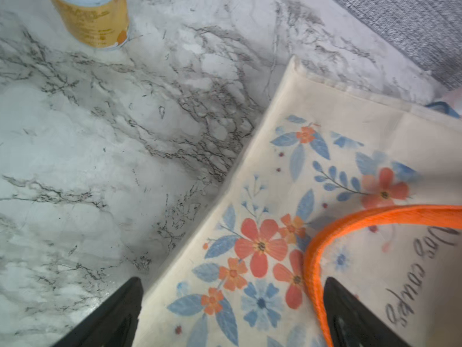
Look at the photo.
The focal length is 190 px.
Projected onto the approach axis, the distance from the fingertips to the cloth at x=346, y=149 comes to 128 mm.
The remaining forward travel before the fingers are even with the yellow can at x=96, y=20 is 189 mm.
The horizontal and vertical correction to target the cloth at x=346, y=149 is 122 mm to the right and 21 mm up.
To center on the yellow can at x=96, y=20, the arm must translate left.
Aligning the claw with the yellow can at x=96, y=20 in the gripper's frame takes 139 mm to the left and 133 mm up.
